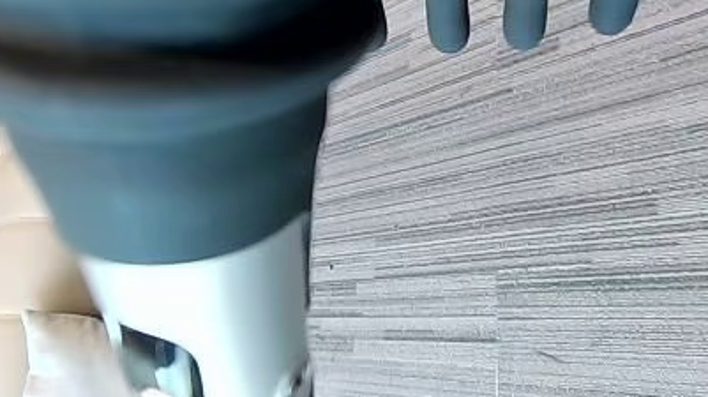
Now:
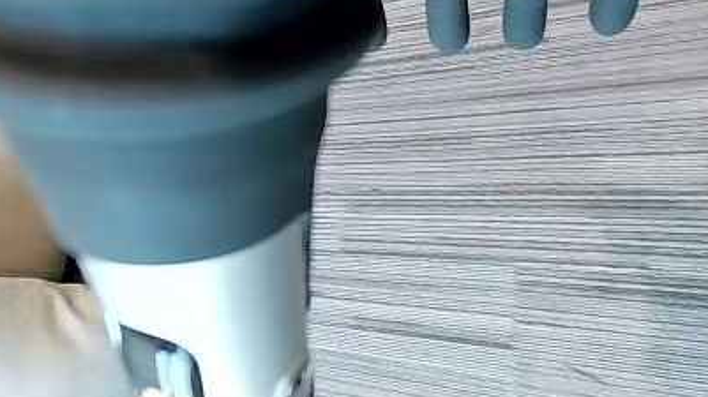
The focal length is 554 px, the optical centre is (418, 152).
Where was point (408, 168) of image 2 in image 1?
[414, 205]
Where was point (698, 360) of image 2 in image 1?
[631, 334]
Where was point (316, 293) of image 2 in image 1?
[355, 314]
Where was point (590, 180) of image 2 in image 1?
[542, 197]
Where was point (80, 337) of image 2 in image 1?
hidden
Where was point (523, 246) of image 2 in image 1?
[501, 256]
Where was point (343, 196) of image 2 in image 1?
[370, 234]
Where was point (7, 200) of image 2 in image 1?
hidden
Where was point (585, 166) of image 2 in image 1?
[538, 186]
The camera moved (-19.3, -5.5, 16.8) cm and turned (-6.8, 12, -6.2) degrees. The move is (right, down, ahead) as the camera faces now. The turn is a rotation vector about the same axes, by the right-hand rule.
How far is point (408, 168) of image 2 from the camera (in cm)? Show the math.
Match in image 1: (414, 205)
Lens distortion: small
With the camera's turn undone = (414, 205) rotated by (6.8, -12, 6.2) degrees = (294, 132)
Parallax in x = 294 − 408 = -114 px
Pixels from centre = 294 − 418 = -124 px
Depth = (focal length × move right − pixels from centre × move ahead) ÷ parallax = (554 × (-19.3) − (-124) × 16.8) ÷ (-114) = (-10692.2 − (-2083.2)) ÷ (-114) = -8609 ÷ (-114) = 75.5 cm
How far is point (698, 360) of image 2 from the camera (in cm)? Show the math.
Match in image 1: (631, 334)
Lens distortion: small
With the camera's turn undone = (631, 334) rotated by (6.8, -12, 6.2) degrees = (486, 270)
Parallax in x = 486 − 698 = -212 px
Pixels from centre = 486 − 418 = 68 px
Depth = (focal length × move right − pixels from centre × move ahead) ÷ parallax = (554 × (-19.3) − 68 × 16.8) ÷ (-212) = (-10692.2 − 1142.4) ÷ (-212) = -11834.6 ÷ (-212) = 55.8 cm
